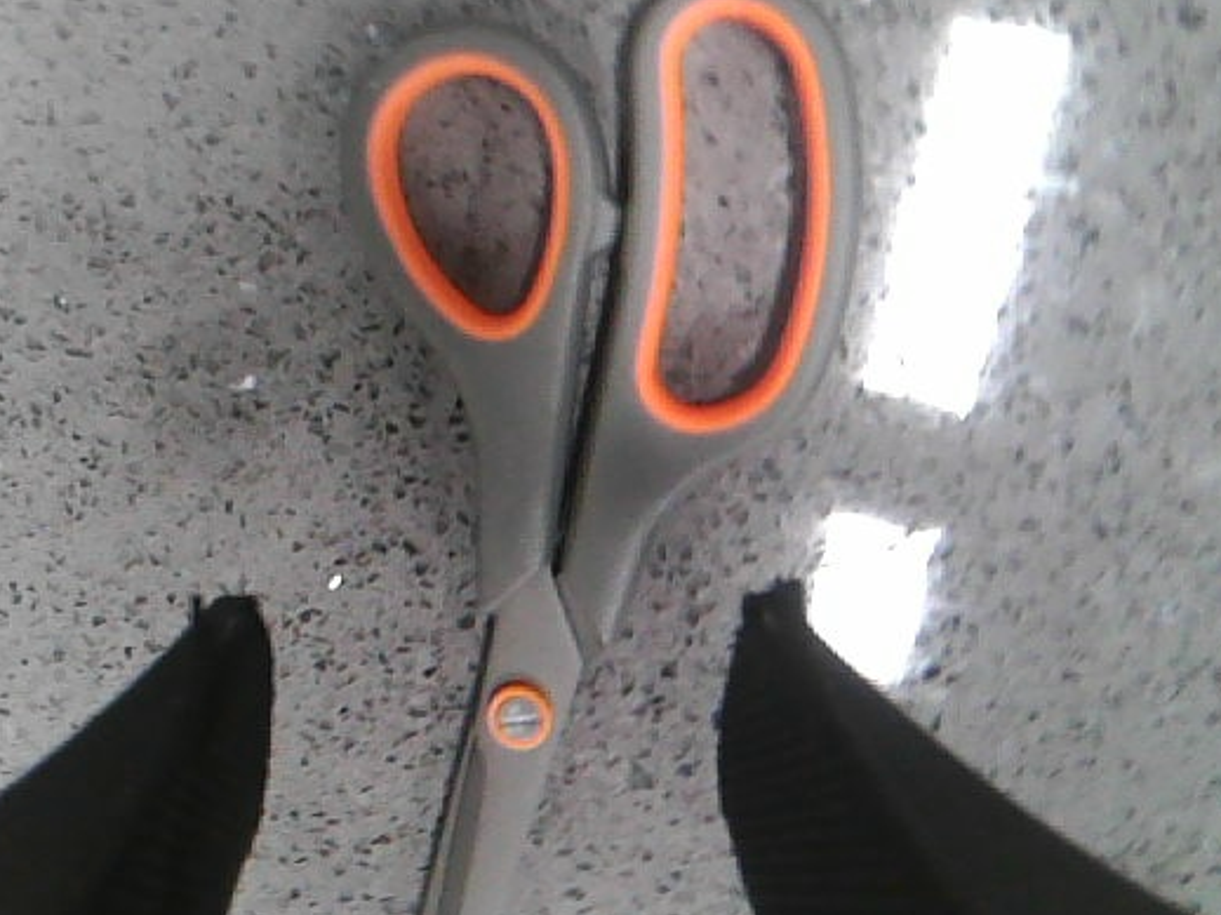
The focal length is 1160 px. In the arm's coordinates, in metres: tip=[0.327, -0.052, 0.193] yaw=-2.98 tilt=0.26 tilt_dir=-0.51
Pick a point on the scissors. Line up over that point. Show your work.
Scissors: at (556, 556)
Where the gripper would land: (581, 487)
Offset right in the image ≈ -0.004 m
Offset up in the image ≈ -0.013 m
Image right, in the arm's axes = (cos(yaw), sin(yaw)) = (cos(-2.98), sin(-2.98)) = (-0.987, -0.161)
Image up, in the arm's axes = (-sin(yaw), cos(yaw)) = (0.161, -0.987)
Move = offset right × image right + offset up × image up = -0.004 × (-0.987, -0.161) + (-0.013) × (0.161, -0.987) = (0.002, 0.013) m
New position = tip + move = (0.327, -0.052) + (0.002, 0.013) = (0.329, -0.039) m
Distance to move = √(0.002² + 0.013²) = 0.013 m
Lined up before the move (within 0.02 m)? 0.013 < 0.02, so yes
